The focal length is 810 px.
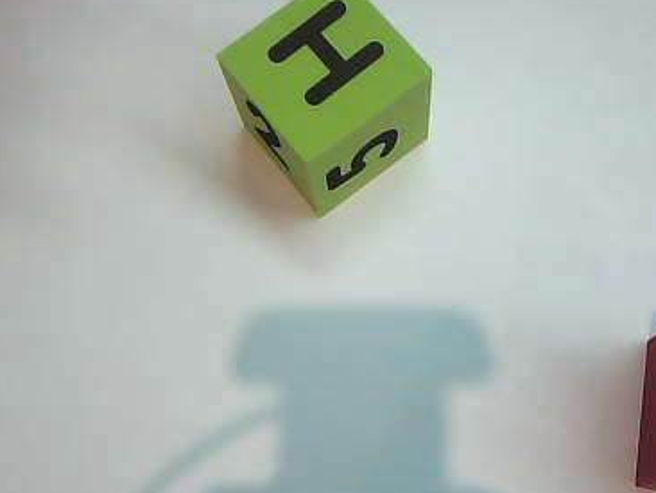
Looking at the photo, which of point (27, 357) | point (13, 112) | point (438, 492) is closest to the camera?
point (438, 492)

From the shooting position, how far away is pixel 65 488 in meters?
0.28

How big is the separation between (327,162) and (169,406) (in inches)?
4.06

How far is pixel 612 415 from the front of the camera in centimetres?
27.5

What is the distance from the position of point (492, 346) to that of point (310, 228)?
0.08m

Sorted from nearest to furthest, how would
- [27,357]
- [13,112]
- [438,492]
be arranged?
1. [438,492]
2. [27,357]
3. [13,112]

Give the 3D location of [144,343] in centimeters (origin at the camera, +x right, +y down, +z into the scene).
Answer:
(-6.7, 3.5, 29.6)

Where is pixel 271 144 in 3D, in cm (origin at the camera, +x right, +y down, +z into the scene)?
(-2.0, -3.6, 29.1)

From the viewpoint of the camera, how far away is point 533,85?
1.038 ft

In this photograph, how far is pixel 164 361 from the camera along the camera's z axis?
0.961 ft

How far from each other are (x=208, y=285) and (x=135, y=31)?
113 millimetres

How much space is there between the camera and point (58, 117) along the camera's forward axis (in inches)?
12.89

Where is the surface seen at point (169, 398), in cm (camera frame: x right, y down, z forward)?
(-5.7, 5.5, 28.8)

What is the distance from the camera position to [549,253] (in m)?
0.29

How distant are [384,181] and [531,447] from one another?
110 mm

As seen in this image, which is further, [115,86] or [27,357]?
[115,86]

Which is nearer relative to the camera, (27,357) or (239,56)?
(239,56)

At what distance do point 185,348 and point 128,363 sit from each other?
22 millimetres

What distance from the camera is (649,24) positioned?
0.32 meters

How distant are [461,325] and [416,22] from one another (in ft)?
0.40

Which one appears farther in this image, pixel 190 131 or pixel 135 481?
pixel 190 131

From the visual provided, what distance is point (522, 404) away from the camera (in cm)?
27.9

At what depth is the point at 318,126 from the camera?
0.26 meters
